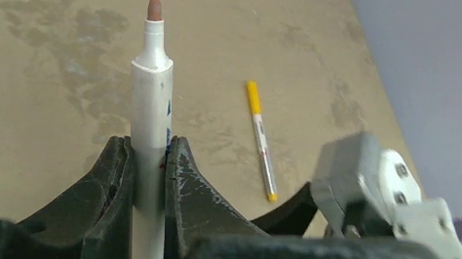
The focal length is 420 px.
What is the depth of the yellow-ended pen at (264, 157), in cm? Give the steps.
Real size ≈ 14.1 cm
Edge pixels: (250, 81), (273, 200)
Apparent size = √((273 − 250)² + (200 − 81)²) = 121 px
Depth = focal length × real size ÷ apparent size = 420 × 14.1 ÷ 121 = 48.9 cm
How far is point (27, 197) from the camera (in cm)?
32.3
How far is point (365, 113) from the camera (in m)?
0.659
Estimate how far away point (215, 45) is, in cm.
51.6
